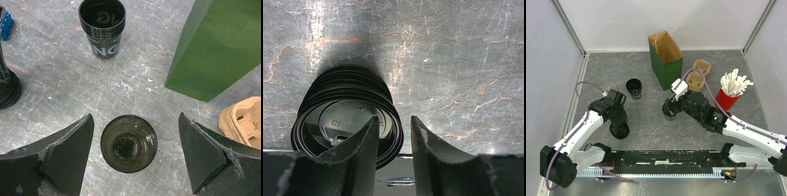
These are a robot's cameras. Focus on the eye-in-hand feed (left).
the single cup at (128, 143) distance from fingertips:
22.3 centimetres
